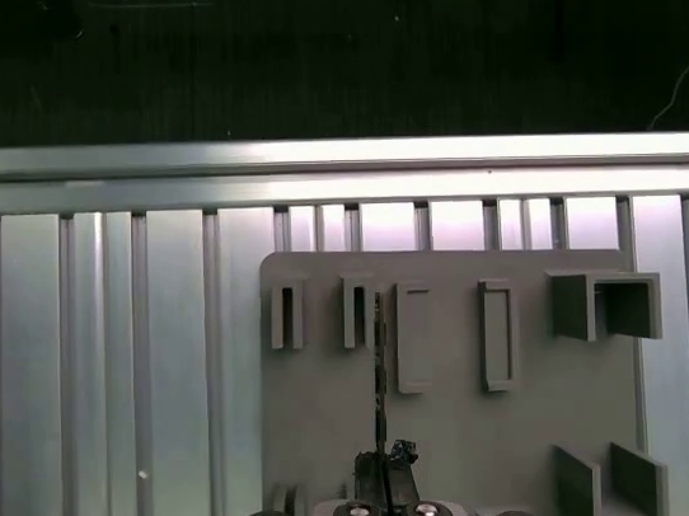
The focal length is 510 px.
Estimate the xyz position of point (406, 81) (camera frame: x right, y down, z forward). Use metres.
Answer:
(0.136, -0.389, 1.115)

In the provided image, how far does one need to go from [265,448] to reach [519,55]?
43.93 inches

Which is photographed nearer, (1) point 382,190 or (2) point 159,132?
(1) point 382,190

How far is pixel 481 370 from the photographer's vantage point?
272mm

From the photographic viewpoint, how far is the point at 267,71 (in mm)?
1105

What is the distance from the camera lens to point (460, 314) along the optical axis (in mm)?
274

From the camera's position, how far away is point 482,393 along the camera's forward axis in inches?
10.71

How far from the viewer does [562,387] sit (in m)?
0.274

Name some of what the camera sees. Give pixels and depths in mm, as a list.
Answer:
- grey fixture [465,436]: 271 mm
- slatted metal table [95,373]: 272 mm

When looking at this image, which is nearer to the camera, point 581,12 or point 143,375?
point 143,375

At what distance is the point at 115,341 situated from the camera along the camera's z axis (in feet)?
0.898

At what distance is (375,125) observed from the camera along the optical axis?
1.106 metres

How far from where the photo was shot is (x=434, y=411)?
0.271 meters

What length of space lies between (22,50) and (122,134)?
0.290 metres

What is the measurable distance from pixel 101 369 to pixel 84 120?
99.5 cm

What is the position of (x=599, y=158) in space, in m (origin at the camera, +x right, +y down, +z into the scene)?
(0.148, -0.058, 0.289)

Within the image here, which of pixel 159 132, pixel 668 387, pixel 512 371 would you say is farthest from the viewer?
pixel 159 132

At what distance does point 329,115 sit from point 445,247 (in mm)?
881
